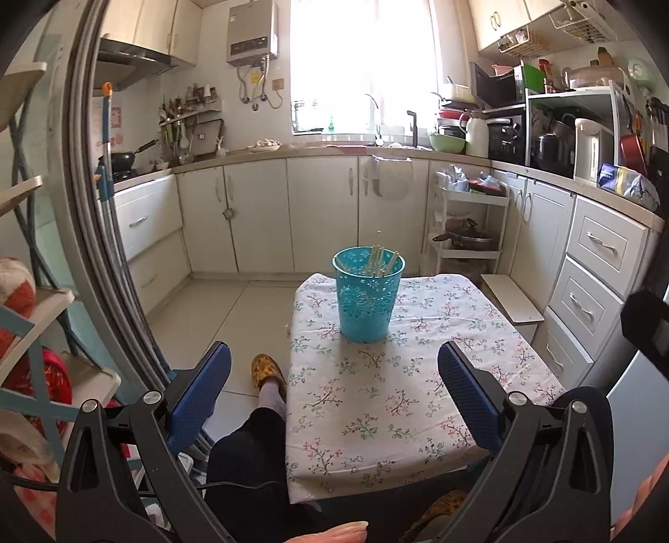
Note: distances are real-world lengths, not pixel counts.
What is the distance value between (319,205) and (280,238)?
29.8 centimetres

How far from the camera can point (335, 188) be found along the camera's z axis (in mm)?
1288

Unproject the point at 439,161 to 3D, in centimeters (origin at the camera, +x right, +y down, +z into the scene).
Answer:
(55.2, -57.3, 116.9)

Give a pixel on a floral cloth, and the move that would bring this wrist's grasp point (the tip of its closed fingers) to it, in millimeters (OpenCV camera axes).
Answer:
(401,401), offset (110, 173, 235)

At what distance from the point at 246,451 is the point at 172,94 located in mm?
2343

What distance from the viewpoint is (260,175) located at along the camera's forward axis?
4.189 ft

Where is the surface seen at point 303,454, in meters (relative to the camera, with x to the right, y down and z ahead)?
(-0.039, 0.247, 0.281)

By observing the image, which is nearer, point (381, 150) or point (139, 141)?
point (381, 150)

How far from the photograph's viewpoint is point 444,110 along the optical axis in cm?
126.1

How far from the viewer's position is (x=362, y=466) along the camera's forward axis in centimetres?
26.5

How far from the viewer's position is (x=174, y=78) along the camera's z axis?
1.349 meters

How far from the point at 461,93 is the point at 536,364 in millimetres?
1585

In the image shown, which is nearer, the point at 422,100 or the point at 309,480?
the point at 309,480

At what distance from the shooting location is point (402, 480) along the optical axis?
255 mm

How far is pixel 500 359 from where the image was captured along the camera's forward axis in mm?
410

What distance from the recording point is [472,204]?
1219 mm

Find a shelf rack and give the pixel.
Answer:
(37,317)

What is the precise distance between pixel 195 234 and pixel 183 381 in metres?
1.618

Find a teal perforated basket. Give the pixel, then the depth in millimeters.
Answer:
(368, 304), 445 millimeters

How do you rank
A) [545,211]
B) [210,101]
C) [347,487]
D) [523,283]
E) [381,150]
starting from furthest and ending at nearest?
[210,101]
[381,150]
[523,283]
[545,211]
[347,487]
